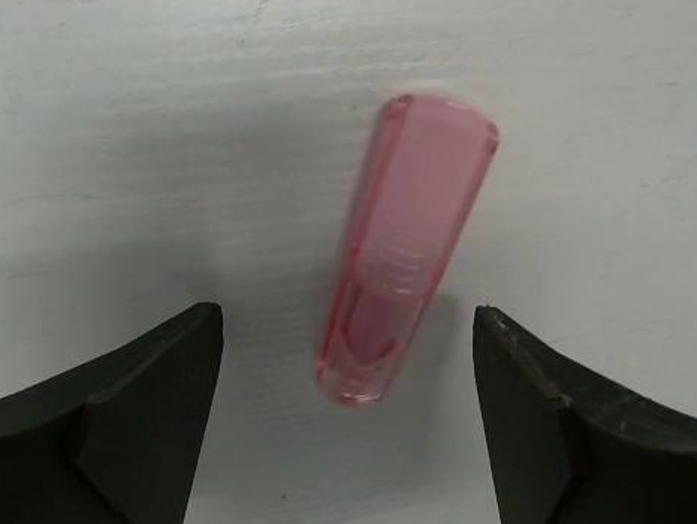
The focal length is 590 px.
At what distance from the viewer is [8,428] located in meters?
0.071

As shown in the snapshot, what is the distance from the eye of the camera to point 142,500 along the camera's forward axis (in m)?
0.102

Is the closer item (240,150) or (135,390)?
(135,390)

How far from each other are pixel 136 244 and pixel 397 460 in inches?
4.00

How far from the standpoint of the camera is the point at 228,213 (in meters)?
0.147

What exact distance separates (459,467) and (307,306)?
7.7cm

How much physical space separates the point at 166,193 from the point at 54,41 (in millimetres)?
40

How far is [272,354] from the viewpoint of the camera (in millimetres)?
164

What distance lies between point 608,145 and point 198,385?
0.120 meters

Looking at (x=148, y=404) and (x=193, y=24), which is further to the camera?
(x=193, y=24)

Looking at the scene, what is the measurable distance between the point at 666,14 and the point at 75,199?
0.497 ft

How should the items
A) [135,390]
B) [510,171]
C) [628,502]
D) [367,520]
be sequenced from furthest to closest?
[367,520]
[510,171]
[135,390]
[628,502]

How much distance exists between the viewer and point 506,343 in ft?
0.373

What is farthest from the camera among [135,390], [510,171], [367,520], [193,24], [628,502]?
[367,520]

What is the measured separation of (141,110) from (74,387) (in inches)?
2.72

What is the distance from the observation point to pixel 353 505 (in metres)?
0.189

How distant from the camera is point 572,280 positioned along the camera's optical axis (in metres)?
0.168

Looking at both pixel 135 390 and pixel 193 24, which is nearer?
pixel 135 390

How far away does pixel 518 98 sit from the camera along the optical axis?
14.5 centimetres

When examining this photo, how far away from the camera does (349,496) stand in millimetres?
187

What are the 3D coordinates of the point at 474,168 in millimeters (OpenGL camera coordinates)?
(32, 24, -146)

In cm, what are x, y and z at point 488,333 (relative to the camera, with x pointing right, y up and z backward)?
(3.1, -1.6, -12.8)

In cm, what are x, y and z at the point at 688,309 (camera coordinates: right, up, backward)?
(10.5, -1.5, -17.7)
